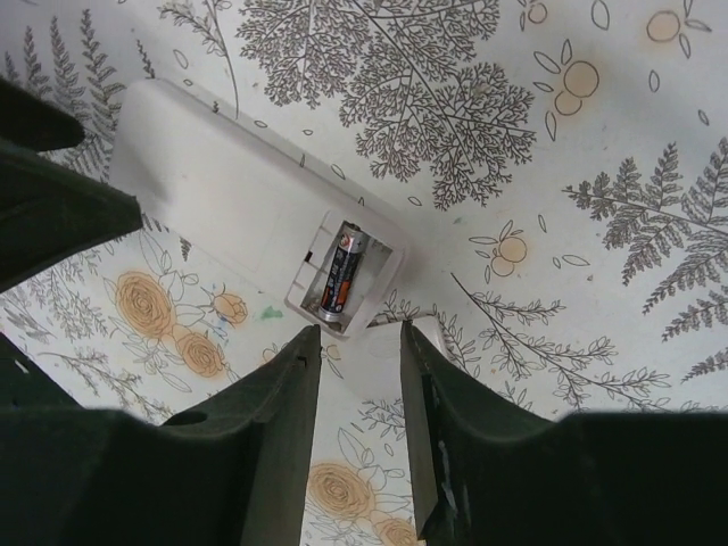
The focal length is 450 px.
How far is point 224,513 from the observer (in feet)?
0.185

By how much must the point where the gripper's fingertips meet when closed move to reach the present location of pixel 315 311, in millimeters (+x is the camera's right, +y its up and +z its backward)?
(-20, 5, -43)

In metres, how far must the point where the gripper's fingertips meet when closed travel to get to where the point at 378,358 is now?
0.058

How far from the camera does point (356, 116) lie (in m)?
0.168

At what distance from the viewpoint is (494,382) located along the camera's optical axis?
0.188 meters

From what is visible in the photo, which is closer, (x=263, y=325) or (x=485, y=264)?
(x=485, y=264)

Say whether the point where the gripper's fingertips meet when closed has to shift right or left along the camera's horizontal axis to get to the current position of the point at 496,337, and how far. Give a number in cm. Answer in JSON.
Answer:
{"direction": "right", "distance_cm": 5.5}

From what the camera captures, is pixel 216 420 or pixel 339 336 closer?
pixel 216 420

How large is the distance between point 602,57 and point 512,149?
0.037m

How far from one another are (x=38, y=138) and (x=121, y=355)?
0.127 meters

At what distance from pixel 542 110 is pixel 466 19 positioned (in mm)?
39

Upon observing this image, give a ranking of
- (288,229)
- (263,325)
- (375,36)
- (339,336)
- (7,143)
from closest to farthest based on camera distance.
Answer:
(7,143), (375,36), (288,229), (339,336), (263,325)

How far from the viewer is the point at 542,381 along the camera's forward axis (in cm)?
18.1

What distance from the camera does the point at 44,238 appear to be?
14.8 cm

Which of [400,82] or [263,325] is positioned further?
[263,325]

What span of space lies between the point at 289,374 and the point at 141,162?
0.454 ft

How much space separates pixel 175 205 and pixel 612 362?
0.186m

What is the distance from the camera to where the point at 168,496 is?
4.2 centimetres

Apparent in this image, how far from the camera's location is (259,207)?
17.8cm

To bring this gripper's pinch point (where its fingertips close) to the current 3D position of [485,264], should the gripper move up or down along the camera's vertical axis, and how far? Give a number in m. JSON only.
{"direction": "up", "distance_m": 0.024}

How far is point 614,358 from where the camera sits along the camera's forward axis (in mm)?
168

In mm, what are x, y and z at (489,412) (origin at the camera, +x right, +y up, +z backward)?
(22, -23, -77)

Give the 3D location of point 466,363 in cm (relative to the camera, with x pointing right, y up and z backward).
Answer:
(4.3, -3.6, -18.9)

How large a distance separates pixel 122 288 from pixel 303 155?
137 mm

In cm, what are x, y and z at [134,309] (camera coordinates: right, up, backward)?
(-12.7, -1.8, -24.7)

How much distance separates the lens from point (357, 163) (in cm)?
17.4

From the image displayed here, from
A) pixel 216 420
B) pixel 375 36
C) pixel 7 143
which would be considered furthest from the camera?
pixel 375 36
